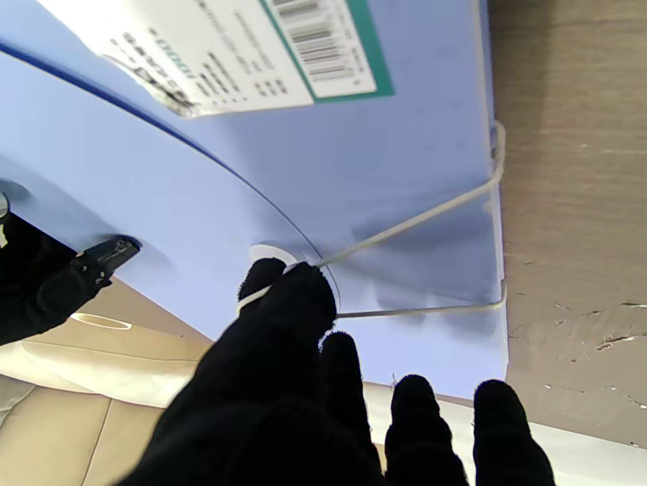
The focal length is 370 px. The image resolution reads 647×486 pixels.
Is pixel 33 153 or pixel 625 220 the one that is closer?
pixel 625 220

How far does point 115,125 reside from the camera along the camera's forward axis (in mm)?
115

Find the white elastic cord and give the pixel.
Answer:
(422, 217)

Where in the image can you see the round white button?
(269, 253)

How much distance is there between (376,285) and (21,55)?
0.130m

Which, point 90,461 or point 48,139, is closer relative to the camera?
point 48,139

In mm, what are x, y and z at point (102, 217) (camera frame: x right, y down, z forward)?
(-104, -12, 183)

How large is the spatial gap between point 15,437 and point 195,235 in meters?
0.747

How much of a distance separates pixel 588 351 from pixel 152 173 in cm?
24.0

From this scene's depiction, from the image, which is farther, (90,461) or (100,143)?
(90,461)

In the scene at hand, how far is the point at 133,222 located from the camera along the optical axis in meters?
0.173

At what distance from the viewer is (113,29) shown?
0.283ft

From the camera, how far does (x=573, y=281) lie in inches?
5.96

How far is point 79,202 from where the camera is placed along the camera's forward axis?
0.177 m

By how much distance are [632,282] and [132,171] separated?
0.646 feet

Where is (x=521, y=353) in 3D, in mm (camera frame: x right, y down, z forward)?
(132, 74, 234)

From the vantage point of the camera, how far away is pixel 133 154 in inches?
4.92

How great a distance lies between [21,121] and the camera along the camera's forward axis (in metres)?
0.133

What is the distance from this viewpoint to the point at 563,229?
12.8cm
